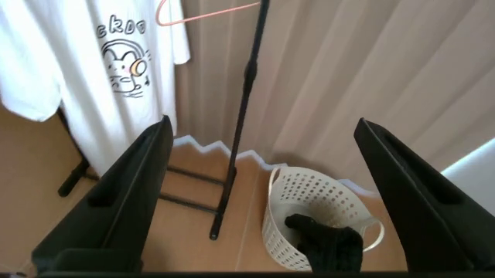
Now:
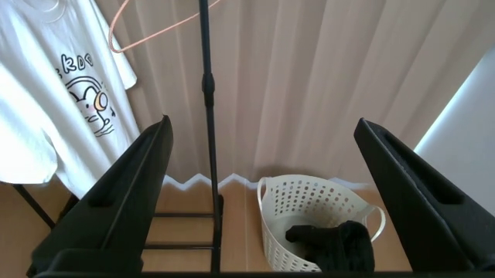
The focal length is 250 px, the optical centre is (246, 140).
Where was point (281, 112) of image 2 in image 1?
[314, 106]
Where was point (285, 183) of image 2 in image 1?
[298, 174]
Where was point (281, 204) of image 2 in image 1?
[288, 191]
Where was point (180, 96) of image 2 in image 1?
[220, 68]
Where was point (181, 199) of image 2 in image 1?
[198, 161]
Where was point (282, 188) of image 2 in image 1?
[294, 178]
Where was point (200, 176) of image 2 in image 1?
[220, 143]
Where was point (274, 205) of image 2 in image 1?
[282, 190]
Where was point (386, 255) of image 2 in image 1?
[374, 264]
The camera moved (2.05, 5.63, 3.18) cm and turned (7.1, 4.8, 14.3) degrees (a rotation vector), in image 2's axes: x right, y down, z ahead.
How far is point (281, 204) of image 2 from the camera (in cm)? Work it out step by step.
Same point in image 1: (288, 191)
Lens distortion: small
With the camera's turn undone = (288, 191) rotated by (-7.1, -4.8, -14.3) degrees = (283, 213)
Shift in y = 213 - 204 = 9 px, too small to triangulate
Depth by eye ~ 118.5 cm
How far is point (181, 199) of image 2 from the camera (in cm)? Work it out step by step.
Same point in image 1: (198, 161)
Lens distortion: small
With the camera's turn undone = (198, 161) rotated by (-7.1, -4.8, -14.3) degrees = (186, 208)
Shift in y = 208 - 199 = 9 px, too small to triangulate
Depth by eye ~ 135.3 cm
